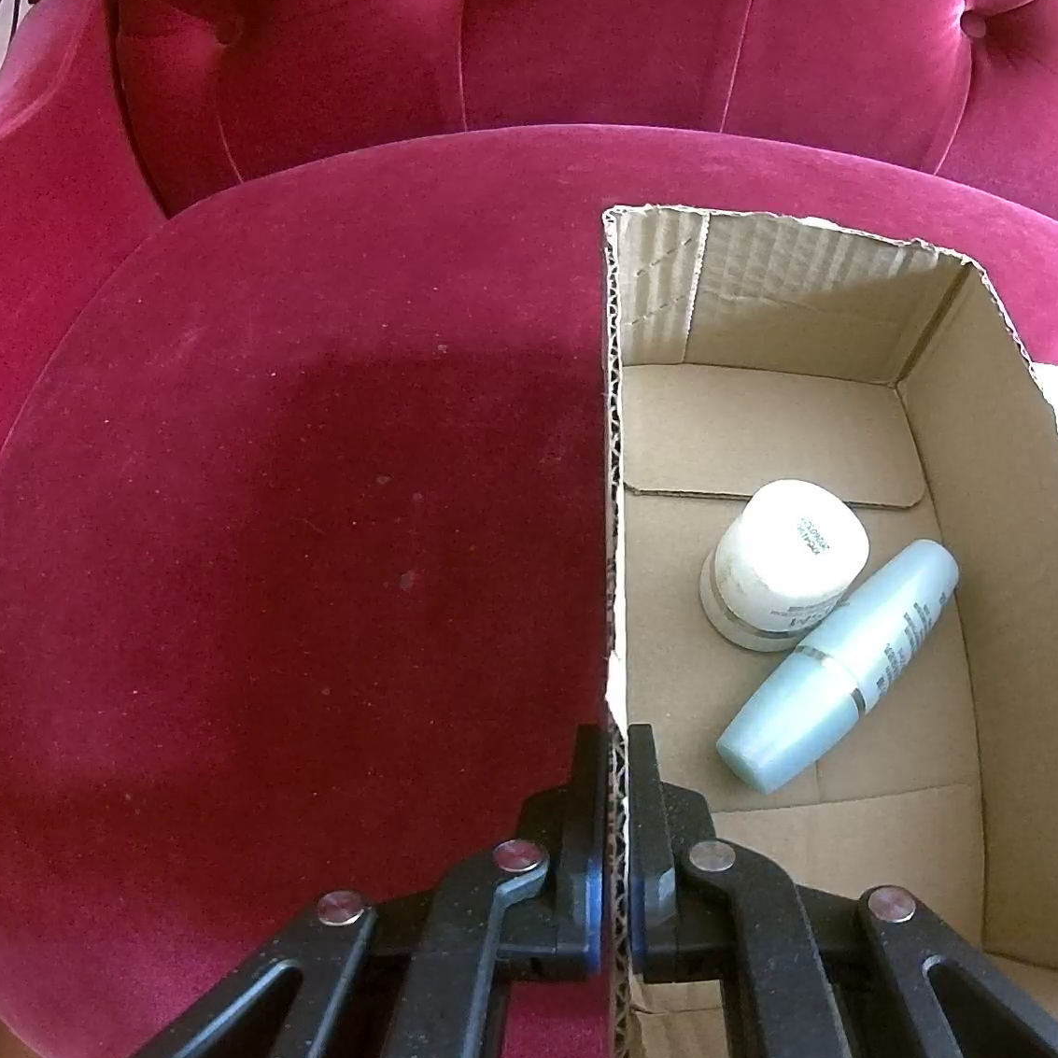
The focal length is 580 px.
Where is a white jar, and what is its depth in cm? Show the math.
Location: (790, 547)
Edges: (728, 525), (832, 609)
Span in the image = sqrt((832 - 728)^2 + (609 - 525)^2) = 134 px
Real span: about 3.2 cm
Depth = focal length * real span / span in the image = 580 * 3.2 / 134 = 13.9 cm
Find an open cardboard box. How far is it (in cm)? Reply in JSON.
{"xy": [1037, 603], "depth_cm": 12.2}
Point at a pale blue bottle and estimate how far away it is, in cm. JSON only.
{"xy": [841, 669], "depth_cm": 12.9}
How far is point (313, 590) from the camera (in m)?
0.16
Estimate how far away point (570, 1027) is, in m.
0.12
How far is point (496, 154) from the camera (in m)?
0.26
